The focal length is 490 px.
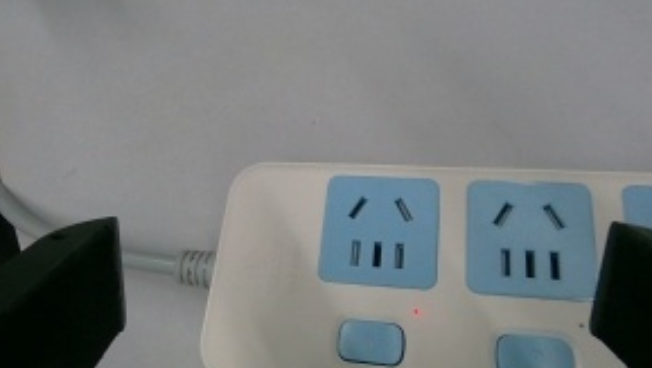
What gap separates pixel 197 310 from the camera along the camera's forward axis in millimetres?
176

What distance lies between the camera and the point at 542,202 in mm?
143

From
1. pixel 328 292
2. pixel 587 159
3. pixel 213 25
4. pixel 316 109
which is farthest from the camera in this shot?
pixel 213 25

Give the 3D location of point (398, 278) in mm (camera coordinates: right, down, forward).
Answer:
(20, 27, 140)

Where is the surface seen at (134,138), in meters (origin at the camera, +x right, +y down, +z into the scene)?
(-0.084, -0.020, 0.213)

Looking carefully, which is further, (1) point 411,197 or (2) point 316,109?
(2) point 316,109

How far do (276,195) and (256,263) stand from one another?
0.023 metres

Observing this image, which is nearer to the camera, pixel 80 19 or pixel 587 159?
pixel 587 159

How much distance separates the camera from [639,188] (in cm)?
14.1

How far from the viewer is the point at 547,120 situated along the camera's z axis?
0.608 ft

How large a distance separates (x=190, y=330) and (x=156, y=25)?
149 millimetres

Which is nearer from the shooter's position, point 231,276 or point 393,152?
point 231,276

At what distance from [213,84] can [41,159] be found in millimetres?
85

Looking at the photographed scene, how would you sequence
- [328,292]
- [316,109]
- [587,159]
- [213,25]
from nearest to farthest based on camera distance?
[328,292] → [587,159] → [316,109] → [213,25]

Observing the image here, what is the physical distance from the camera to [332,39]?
0.712 feet

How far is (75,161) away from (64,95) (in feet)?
0.127

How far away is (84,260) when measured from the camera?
0.069 metres

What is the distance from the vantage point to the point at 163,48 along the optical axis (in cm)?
23.2

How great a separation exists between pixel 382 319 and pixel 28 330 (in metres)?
0.096

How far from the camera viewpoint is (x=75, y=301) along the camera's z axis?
68 mm

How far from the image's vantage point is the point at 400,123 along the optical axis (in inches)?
7.67

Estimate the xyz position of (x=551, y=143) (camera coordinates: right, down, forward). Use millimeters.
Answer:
(82, -15, 181)

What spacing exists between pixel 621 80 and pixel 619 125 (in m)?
0.019
